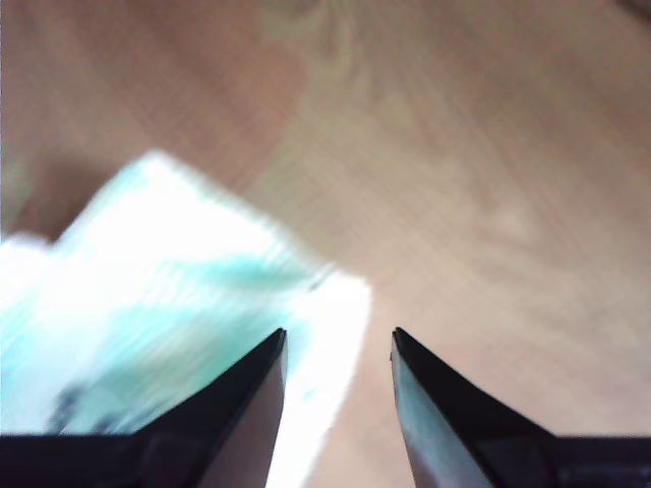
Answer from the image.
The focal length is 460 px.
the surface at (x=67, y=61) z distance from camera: 0.230 metres
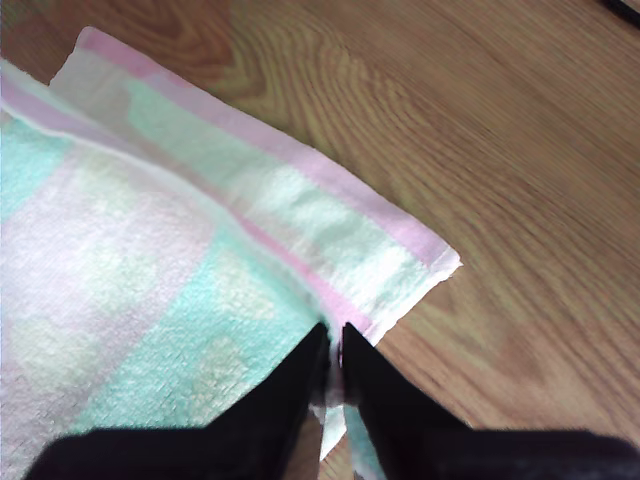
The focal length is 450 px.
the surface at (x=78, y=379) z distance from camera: 0.178 metres
